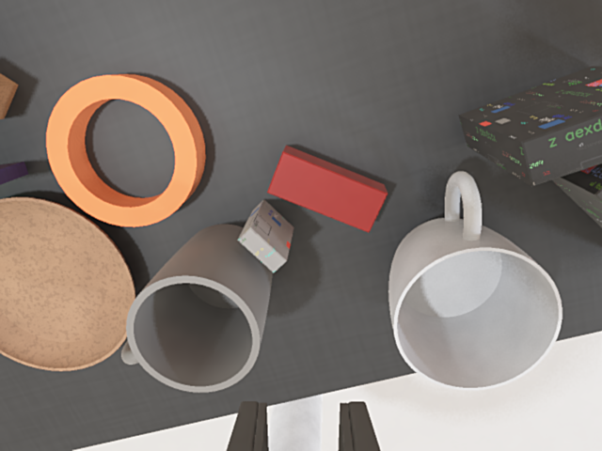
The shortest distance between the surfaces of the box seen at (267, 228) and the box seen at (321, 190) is 1.3 centimeters.
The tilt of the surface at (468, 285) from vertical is 90 degrees.
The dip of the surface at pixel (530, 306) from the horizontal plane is 85 degrees.
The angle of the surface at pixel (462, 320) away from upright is 13 degrees.
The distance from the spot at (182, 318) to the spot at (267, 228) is 9.7 centimeters.
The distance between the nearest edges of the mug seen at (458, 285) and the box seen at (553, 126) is 1.4 centimeters.
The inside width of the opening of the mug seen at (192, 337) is 7.2 centimeters.
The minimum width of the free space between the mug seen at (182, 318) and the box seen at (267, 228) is 1.0 centimeters.
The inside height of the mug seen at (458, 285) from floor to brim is 7.5 centimeters.
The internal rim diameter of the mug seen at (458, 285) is 9.6 centimeters.
